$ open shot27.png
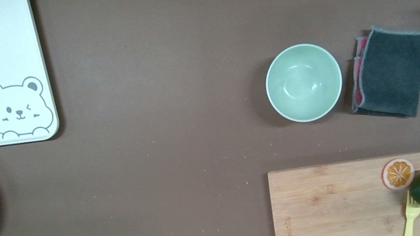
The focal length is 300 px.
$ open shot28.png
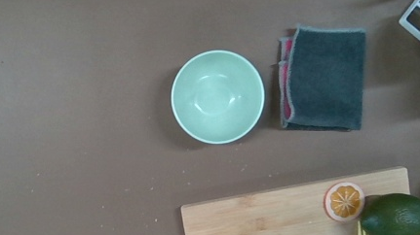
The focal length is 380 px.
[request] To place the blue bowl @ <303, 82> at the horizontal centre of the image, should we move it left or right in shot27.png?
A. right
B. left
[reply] B
